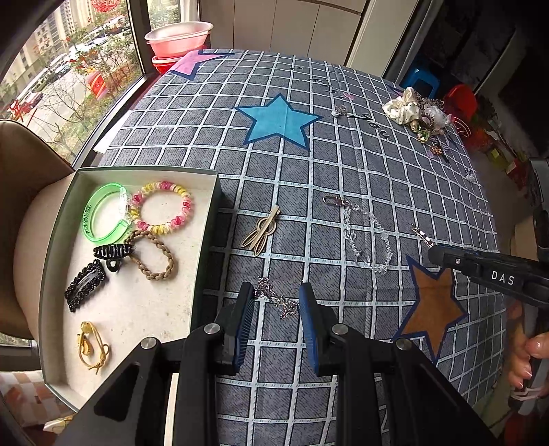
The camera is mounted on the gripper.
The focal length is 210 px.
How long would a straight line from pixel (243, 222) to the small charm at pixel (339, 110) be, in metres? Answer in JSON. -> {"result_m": 0.255}
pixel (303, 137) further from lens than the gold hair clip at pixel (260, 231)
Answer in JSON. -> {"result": true}
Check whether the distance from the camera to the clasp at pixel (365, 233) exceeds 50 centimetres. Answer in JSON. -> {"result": false}
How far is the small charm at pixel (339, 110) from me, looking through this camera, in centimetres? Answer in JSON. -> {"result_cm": 30.2}
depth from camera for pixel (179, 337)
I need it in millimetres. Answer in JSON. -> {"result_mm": 166}
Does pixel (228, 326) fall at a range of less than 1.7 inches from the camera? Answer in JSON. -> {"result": false}
